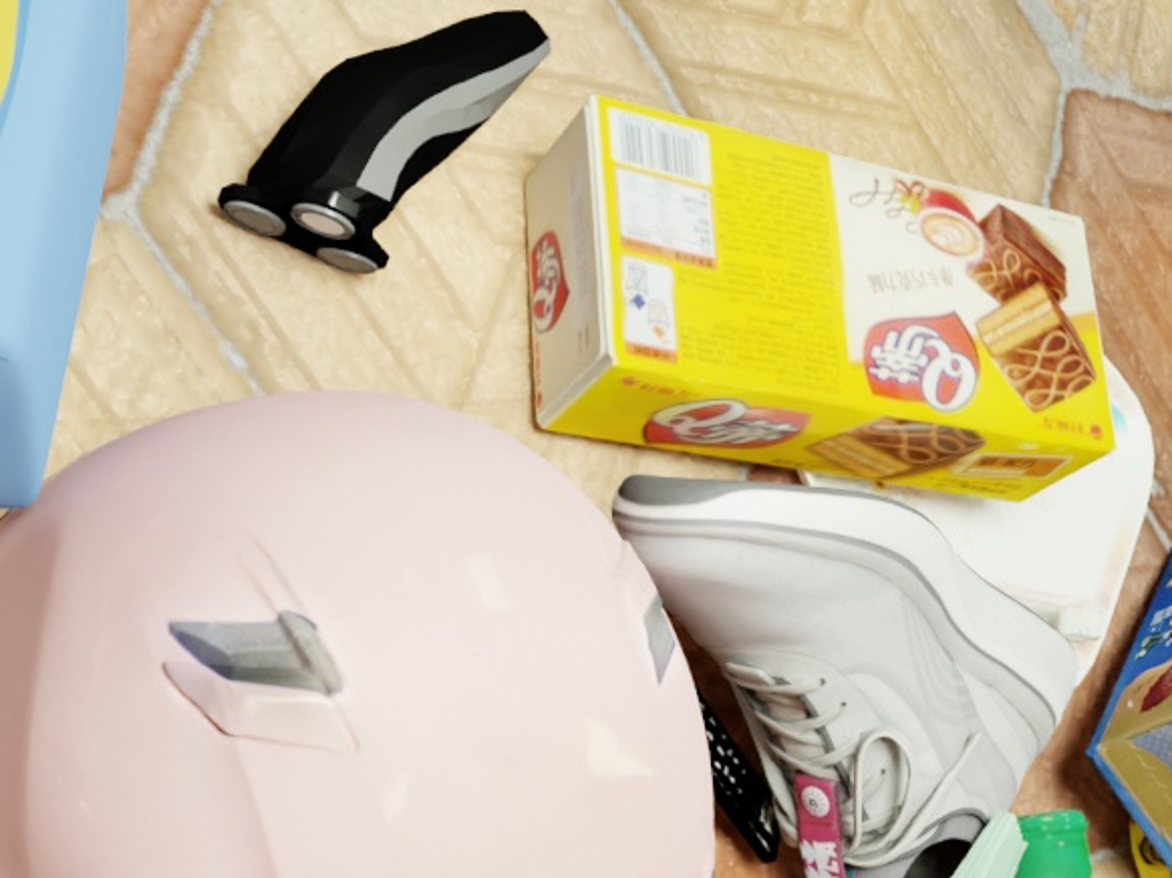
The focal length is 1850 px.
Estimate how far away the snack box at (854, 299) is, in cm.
71.7
